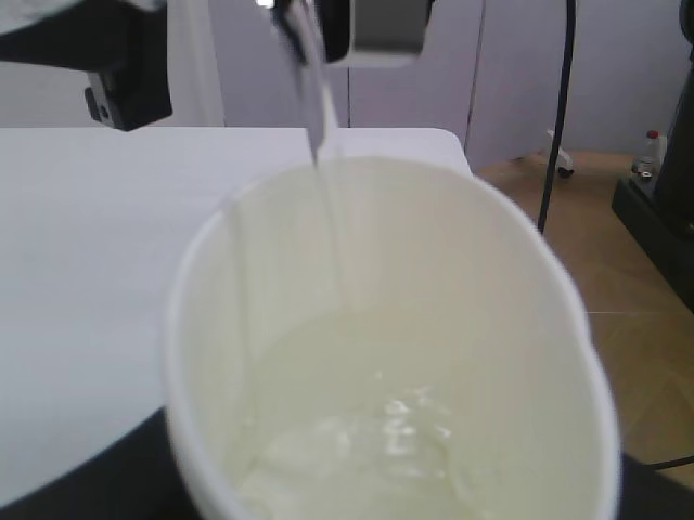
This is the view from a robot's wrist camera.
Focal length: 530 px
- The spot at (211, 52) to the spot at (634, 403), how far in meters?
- 1.62 meters
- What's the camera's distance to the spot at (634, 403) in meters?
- 1.44 meters
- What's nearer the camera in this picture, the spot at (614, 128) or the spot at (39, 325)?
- the spot at (39, 325)
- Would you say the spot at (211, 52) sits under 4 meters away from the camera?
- yes
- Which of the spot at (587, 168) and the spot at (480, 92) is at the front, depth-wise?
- the spot at (480, 92)
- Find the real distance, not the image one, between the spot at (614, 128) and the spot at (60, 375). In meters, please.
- 2.63 meters
